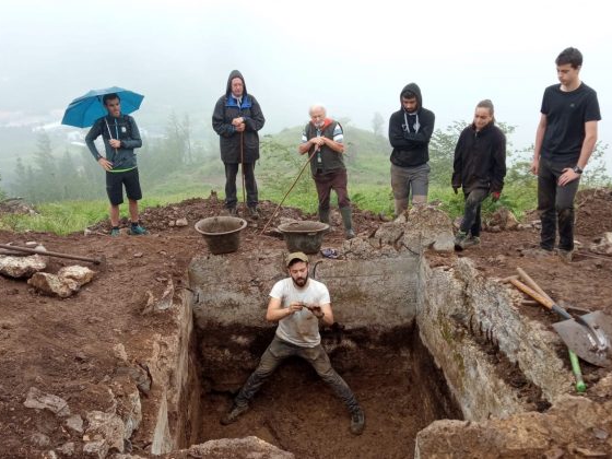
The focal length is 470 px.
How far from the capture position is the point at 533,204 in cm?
859

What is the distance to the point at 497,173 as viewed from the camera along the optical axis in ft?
16.4

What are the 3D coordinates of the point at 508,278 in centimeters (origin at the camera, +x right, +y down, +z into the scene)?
(172, 41, 406)

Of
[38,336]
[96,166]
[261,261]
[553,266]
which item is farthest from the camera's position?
[96,166]

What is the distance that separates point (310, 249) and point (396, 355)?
1796 millimetres

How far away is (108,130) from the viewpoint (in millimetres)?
5670

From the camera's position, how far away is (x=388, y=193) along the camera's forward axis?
10370 millimetres

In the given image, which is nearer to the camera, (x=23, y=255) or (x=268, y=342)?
(x=23, y=255)

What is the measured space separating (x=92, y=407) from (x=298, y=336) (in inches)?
99.0

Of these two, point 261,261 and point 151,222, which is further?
point 151,222

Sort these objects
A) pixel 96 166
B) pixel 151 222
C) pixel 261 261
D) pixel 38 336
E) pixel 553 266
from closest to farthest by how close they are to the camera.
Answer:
pixel 38 336, pixel 553 266, pixel 261 261, pixel 151 222, pixel 96 166

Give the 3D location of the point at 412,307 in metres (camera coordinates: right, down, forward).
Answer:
(1.26, 0.93, 5.63)

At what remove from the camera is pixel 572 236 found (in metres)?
4.83

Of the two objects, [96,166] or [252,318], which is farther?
[96,166]

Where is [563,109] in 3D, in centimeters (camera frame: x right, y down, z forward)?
(232, -108, 433)

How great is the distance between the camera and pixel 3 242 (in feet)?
16.9

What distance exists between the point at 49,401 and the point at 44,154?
51.0m

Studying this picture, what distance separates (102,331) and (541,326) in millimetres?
3344

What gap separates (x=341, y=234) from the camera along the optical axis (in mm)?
6269

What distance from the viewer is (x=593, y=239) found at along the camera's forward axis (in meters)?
6.05

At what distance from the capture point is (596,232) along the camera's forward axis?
21.1 ft

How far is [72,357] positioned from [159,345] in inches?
28.5

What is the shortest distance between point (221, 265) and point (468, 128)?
308 cm
